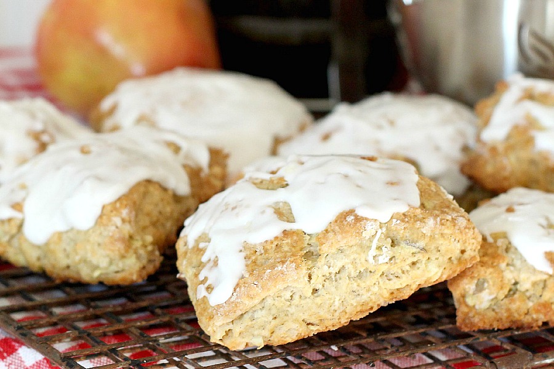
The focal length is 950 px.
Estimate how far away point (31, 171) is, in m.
0.322
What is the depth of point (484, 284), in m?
0.275
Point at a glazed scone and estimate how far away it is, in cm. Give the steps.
Pixel: (317, 247)
Opposite edges: (182, 277), (465, 213)
Apparent size = √((465 − 182)² + (277 − 213)²) = 290 px
Actual size ≈ 8.0 cm
Distance from the camera = focal length × actual size ÷ apparent size = 950 × 8.0 ÷ 290 = 26.2 cm
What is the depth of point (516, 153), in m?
0.327
